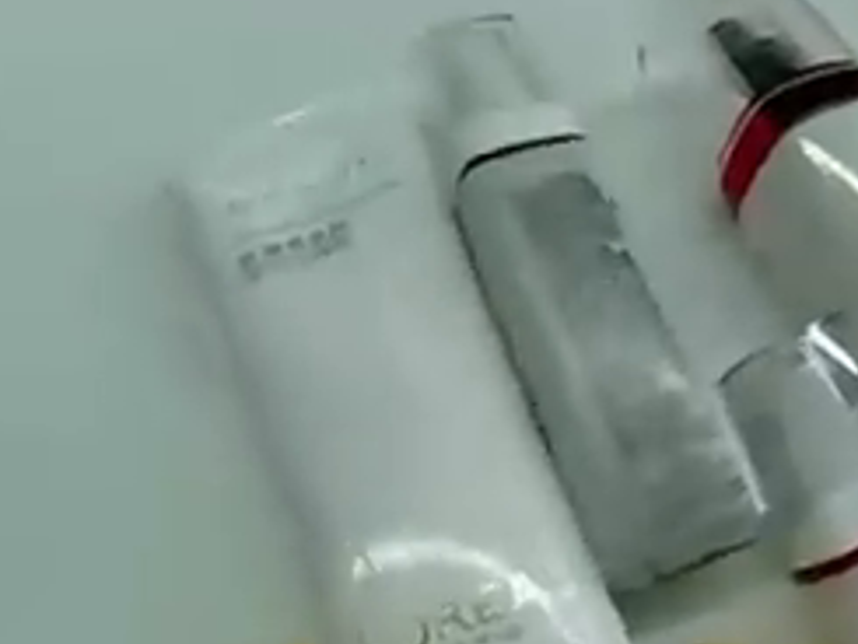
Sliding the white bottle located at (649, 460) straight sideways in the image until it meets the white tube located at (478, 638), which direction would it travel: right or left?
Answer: Left
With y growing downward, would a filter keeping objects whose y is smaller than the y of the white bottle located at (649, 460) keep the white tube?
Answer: No
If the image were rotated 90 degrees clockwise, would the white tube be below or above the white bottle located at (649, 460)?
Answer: Above
